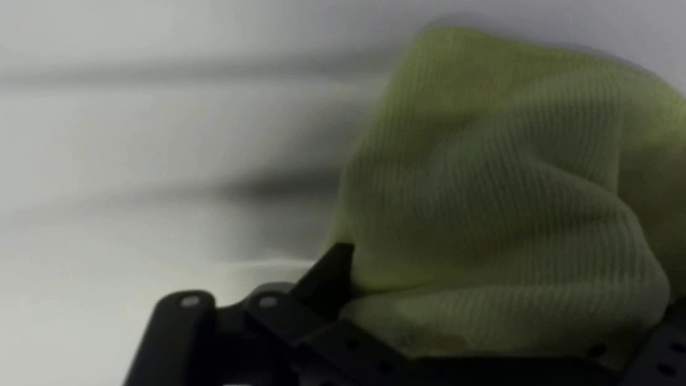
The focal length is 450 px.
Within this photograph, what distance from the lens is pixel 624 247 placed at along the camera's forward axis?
0.111 m

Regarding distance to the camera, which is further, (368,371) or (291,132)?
(291,132)

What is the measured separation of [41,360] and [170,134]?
0.094 meters

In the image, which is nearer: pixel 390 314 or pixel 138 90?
pixel 390 314

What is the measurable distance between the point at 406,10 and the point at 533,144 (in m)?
0.055

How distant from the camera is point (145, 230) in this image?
15.3cm

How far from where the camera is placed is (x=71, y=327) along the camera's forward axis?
0.527 ft

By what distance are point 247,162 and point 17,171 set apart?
73mm

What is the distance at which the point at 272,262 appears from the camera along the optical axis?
0.510 feet

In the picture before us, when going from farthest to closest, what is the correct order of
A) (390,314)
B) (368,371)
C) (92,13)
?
(92,13) > (390,314) > (368,371)

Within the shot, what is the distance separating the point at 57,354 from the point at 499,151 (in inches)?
6.41

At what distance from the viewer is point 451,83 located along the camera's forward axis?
0.441ft

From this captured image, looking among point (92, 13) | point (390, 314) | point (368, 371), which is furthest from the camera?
point (92, 13)

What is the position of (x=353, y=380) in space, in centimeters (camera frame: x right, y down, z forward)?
(0.2, 3.5, 8.6)

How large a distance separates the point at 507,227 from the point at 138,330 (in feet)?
0.421

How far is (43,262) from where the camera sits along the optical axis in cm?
15.5

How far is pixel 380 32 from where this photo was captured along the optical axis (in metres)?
0.137

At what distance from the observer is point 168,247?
15.4 centimetres

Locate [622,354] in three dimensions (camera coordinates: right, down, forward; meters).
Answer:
(0.054, 0.031, 0.086)

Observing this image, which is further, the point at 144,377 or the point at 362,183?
the point at 362,183

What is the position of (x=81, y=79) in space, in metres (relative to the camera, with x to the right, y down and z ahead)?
(-0.080, -0.035, 0.142)

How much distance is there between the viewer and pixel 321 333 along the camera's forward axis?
9.8cm
